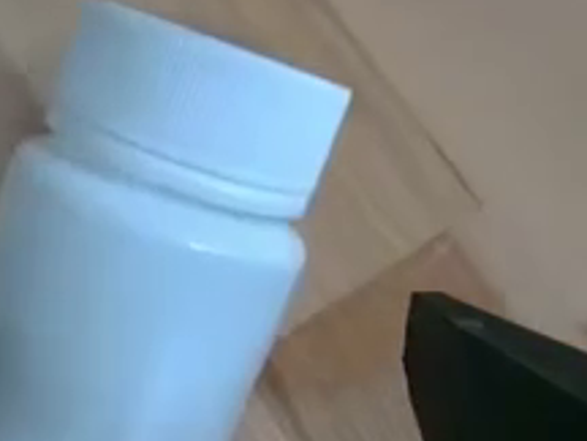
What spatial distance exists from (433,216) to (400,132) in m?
0.013

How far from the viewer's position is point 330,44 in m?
0.126

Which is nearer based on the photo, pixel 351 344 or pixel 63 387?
pixel 63 387

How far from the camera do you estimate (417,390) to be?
110 mm

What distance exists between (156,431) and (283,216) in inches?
1.14

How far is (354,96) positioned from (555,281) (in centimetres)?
3.7

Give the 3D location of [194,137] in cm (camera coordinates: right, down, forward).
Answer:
(-1.1, -0.9, 9.5)

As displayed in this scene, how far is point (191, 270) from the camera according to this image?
0.324ft

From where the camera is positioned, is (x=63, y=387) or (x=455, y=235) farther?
(x=455, y=235)

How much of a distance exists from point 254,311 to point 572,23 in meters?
0.058

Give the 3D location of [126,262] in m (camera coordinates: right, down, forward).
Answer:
(-0.019, 0.005, 0.097)

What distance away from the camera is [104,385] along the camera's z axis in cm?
10.0

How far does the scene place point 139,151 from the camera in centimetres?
9.5

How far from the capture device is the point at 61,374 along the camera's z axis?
0.100 metres

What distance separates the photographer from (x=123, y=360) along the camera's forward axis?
100 millimetres

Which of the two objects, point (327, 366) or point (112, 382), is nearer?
point (112, 382)

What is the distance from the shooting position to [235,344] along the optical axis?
0.104 metres

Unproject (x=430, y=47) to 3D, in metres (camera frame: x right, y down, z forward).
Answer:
(0.018, -0.024, 0.126)

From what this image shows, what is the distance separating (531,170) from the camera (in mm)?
128

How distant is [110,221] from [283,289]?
2.3 cm

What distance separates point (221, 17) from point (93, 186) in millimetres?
41
